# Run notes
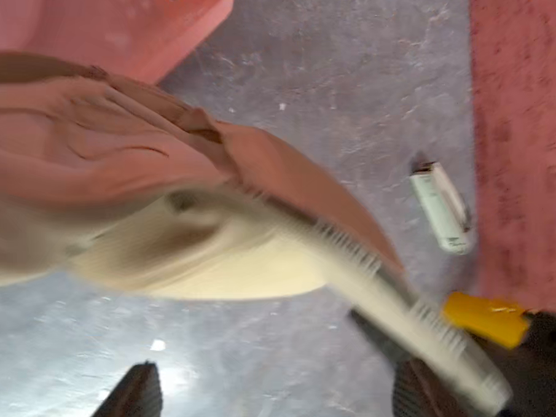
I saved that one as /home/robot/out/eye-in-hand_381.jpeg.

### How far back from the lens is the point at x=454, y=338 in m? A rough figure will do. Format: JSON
{"estimate_m": 0.14}

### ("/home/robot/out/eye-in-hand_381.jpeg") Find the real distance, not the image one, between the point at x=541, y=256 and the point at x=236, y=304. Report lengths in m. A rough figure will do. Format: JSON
{"estimate_m": 0.57}

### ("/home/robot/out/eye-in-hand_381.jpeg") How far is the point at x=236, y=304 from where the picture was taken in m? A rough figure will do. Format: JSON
{"estimate_m": 0.41}

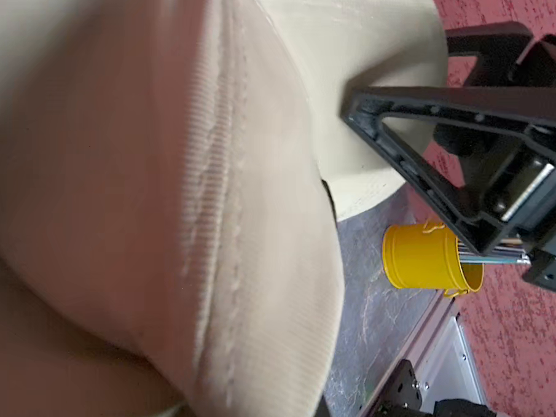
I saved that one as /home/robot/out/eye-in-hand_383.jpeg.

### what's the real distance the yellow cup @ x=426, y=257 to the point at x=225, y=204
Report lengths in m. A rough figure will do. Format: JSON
{"estimate_m": 0.57}

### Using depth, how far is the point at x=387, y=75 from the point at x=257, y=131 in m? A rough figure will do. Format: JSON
{"estimate_m": 0.12}

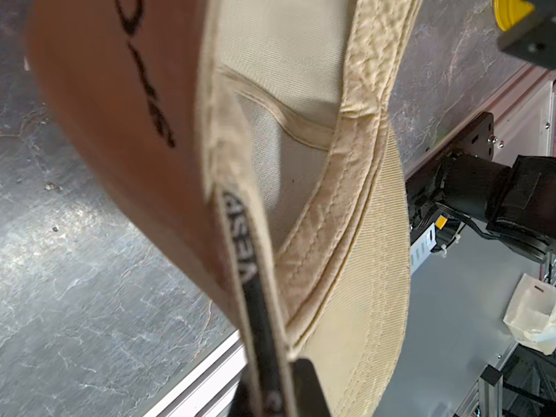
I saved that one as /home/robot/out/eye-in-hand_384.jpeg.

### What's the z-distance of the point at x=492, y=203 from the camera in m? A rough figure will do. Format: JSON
{"estimate_m": 0.42}

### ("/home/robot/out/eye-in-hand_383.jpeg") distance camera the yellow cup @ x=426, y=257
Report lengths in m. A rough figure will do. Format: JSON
{"estimate_m": 0.60}

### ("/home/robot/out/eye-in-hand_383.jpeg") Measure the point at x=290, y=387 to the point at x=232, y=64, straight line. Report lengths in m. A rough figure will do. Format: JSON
{"estimate_m": 0.05}

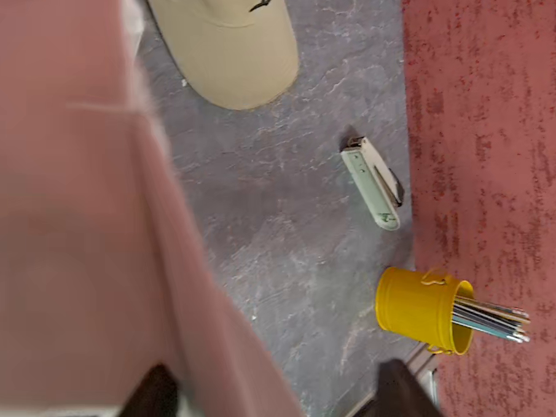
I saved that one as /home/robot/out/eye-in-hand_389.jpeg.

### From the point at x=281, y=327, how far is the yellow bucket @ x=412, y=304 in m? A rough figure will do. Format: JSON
{"estimate_m": 0.22}

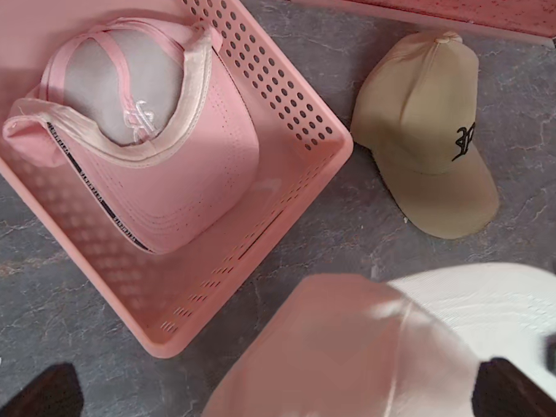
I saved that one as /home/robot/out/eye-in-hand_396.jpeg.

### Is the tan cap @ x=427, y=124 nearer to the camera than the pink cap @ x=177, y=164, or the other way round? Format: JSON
{"estimate": "pink cap"}

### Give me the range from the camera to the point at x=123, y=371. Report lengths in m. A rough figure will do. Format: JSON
{"estimate_m": 0.37}

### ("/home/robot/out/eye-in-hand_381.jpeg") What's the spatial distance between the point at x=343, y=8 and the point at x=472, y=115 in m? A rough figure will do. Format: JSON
{"estimate_m": 0.36}

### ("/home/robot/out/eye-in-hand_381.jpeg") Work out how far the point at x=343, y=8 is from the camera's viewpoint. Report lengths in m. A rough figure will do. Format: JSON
{"estimate_m": 0.48}

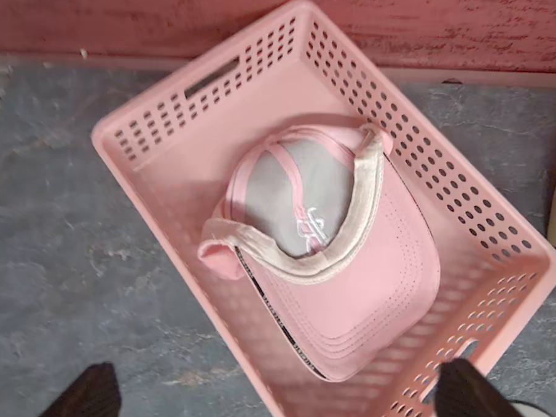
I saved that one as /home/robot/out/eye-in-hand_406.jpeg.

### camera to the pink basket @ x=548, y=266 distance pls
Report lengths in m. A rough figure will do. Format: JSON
{"estimate_m": 0.35}

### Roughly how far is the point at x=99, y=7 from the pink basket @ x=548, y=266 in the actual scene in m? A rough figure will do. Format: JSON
{"estimate_m": 0.48}

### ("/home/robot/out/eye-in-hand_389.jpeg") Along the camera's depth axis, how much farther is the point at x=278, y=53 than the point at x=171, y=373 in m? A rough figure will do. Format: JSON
{"estimate_m": 0.33}

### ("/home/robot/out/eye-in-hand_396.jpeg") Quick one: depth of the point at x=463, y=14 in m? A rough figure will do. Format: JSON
{"estimate_m": 0.66}

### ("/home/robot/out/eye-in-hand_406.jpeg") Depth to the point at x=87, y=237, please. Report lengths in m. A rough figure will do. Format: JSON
{"estimate_m": 0.41}

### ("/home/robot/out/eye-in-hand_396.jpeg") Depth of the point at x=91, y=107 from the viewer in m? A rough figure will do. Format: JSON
{"estimate_m": 0.36}

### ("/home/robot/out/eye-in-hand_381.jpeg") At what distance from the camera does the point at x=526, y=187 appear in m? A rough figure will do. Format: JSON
{"estimate_m": 0.72}

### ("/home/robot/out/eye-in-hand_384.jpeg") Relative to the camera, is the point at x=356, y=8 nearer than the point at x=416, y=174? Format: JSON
{"estimate": true}

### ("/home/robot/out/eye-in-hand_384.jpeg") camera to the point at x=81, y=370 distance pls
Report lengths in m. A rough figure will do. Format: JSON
{"estimate_m": 0.28}

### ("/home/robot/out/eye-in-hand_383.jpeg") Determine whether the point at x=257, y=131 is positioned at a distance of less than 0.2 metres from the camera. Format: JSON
{"estimate": true}

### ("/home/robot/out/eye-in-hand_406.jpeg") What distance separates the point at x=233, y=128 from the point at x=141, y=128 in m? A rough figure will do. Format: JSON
{"estimate_m": 0.10}

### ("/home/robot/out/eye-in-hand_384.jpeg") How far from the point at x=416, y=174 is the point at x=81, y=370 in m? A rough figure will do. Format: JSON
{"estimate_m": 0.36}

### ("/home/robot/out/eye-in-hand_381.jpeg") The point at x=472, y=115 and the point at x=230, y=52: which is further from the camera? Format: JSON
{"estimate": "point at x=472, y=115"}

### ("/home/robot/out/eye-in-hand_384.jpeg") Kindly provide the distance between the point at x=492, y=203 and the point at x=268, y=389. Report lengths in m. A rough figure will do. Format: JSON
{"estimate_m": 0.41}

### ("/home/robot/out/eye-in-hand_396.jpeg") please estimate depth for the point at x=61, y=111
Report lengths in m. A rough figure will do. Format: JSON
{"estimate_m": 0.32}

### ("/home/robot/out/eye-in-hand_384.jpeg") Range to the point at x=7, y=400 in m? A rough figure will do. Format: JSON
{"estimate_m": 0.26}

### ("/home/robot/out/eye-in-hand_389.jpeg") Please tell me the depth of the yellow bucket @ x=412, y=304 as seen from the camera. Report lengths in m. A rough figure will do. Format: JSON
{"estimate_m": 0.62}

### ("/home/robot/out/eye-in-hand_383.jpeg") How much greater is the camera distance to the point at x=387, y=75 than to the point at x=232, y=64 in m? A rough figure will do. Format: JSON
{"estimate_m": 0.10}

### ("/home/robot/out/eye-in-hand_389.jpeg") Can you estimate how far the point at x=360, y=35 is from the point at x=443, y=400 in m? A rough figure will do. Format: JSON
{"estimate_m": 0.65}

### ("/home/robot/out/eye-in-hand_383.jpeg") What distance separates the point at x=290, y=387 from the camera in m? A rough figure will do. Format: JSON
{"estimate_m": 0.07}

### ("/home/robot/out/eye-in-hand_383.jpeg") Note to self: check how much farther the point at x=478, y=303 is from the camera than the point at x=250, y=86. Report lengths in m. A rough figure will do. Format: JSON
{"estimate_m": 0.71}

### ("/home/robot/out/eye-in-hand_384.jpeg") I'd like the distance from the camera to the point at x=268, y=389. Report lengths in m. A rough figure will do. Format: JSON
{"estimate_m": 0.07}

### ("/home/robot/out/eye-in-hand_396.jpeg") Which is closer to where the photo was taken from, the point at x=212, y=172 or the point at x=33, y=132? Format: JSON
{"estimate": "point at x=33, y=132"}

